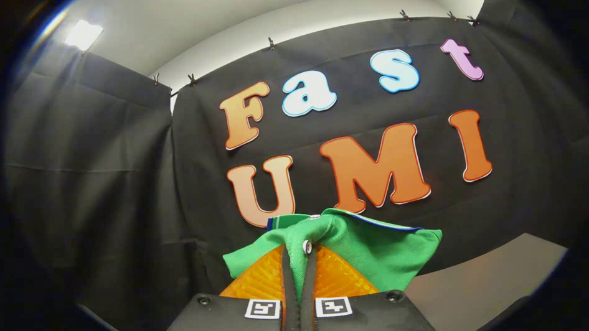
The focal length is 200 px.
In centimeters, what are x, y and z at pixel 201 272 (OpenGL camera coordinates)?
(-44.6, -59.6, -74.7)

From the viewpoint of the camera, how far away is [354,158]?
67.3cm

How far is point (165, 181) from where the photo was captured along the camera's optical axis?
0.797 meters

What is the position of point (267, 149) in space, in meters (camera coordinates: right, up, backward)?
(-0.111, 0.077, -0.812)

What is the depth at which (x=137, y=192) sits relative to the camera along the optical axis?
0.627 meters

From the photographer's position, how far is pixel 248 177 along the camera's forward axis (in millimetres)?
830

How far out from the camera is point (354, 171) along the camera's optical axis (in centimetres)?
67.0

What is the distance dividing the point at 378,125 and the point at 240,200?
2.158ft

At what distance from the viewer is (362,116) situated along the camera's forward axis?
2.229 ft

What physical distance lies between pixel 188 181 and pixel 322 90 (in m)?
0.779

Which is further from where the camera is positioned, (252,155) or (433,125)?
(252,155)

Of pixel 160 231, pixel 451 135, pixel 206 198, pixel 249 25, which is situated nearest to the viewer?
pixel 451 135

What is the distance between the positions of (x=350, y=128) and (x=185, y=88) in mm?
1041

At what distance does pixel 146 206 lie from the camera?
66.0 cm

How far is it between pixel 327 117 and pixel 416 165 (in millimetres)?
381

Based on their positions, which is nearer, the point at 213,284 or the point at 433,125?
the point at 433,125

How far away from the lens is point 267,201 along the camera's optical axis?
2.601 feet
